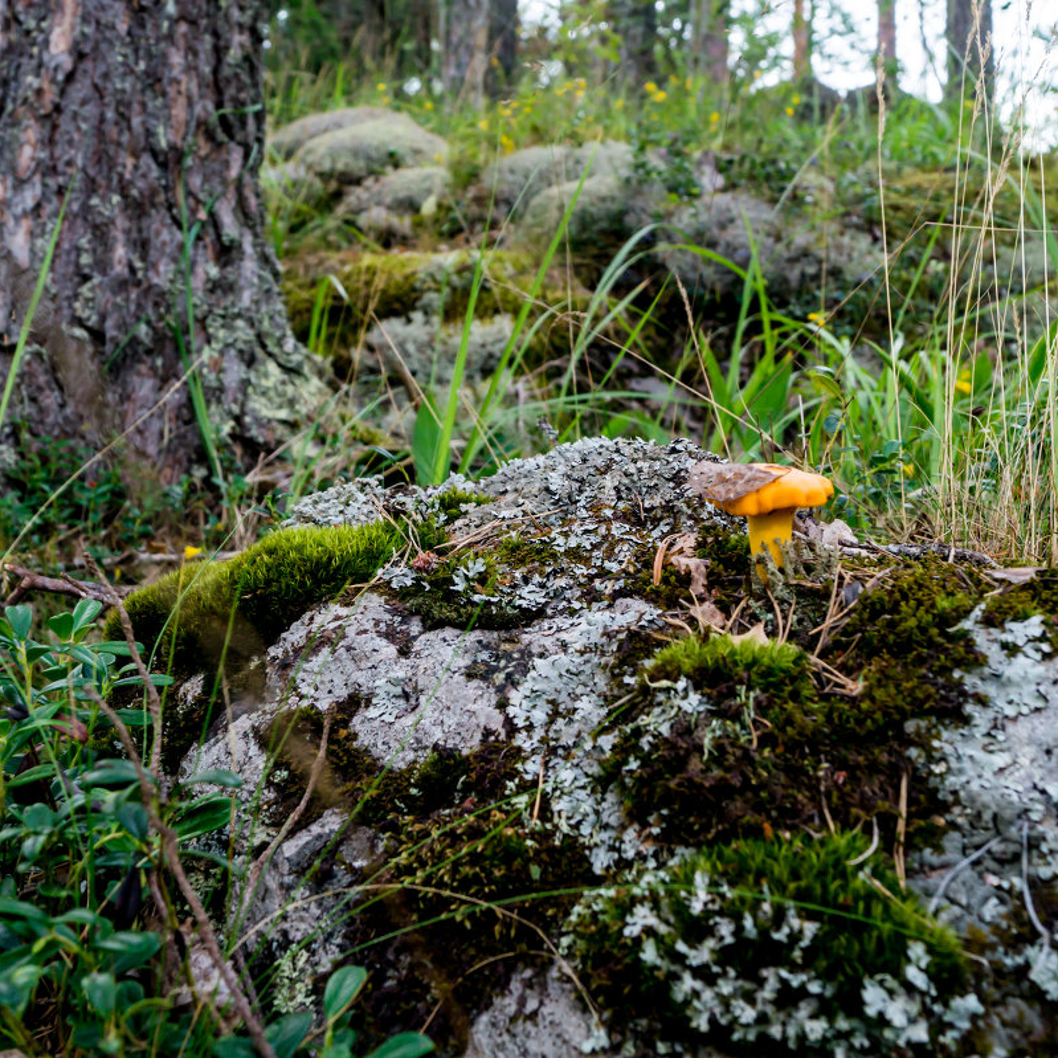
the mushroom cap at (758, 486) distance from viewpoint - 0.321 metres
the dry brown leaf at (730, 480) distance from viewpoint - 0.333 metres
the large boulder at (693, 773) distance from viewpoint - 0.301 metres
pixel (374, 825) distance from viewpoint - 0.329 metres
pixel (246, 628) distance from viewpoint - 0.412 metres
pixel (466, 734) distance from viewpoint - 0.347 metres
